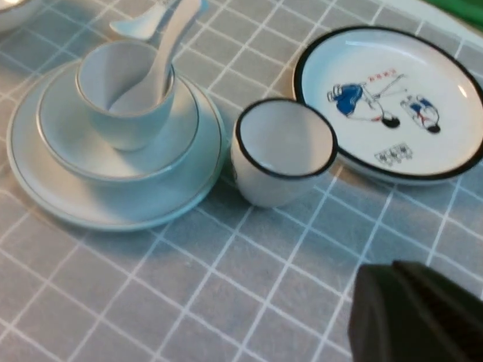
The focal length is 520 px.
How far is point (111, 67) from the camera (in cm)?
40.1
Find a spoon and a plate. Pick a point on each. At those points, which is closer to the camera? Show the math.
Spoon: pixel (140, 97), depth ≈ 39.7 cm
Plate: pixel (398, 97), depth ≈ 52.0 cm
Compare the depths: 39.7 < 52.0
Answer: spoon
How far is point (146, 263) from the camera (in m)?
0.405
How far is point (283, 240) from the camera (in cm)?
43.0
